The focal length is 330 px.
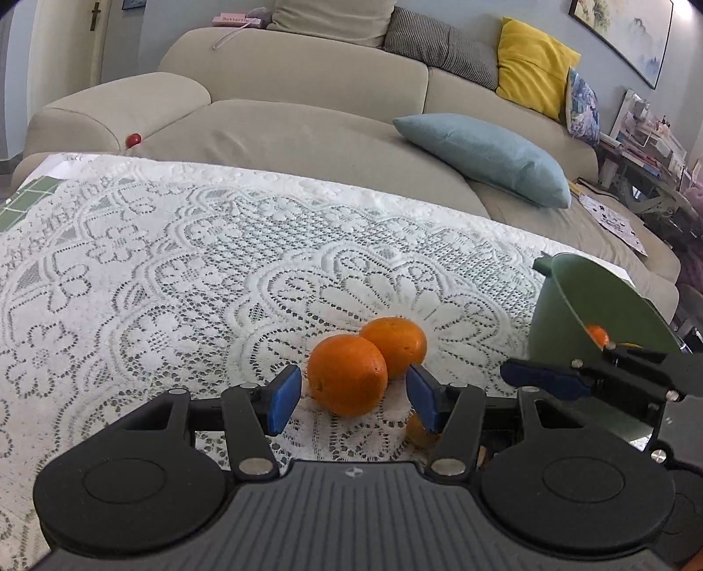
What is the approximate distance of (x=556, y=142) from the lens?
1131 millimetres

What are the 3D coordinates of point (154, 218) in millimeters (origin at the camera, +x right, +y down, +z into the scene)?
(-206, -78, 287)

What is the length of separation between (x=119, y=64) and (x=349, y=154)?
2.205 meters

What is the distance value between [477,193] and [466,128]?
0.522 ft

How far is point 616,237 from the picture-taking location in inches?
30.89

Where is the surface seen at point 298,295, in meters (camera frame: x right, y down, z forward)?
(-0.042, 0.001, 0.253)

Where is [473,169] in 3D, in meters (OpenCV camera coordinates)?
(0.273, -0.283, 0.676)

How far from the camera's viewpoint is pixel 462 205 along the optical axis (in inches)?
21.87

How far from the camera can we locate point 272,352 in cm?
20.6

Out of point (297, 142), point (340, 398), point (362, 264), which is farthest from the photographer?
point (297, 142)

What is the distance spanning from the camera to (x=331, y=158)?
20.81 inches

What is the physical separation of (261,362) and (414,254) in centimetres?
21.3

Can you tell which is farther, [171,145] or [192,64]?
[192,64]

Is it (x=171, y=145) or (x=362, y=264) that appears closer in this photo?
(x=362, y=264)

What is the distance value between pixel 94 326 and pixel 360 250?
252 mm

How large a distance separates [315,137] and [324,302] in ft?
1.525

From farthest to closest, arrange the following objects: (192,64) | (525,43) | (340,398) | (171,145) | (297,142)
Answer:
(525,43)
(192,64)
(297,142)
(171,145)
(340,398)

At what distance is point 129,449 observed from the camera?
56 millimetres

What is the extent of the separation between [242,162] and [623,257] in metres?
0.980

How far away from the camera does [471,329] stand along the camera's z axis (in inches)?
10.83

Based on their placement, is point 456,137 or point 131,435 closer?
point 131,435

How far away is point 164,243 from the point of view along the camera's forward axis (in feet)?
0.860

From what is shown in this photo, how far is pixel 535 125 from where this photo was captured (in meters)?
1.095
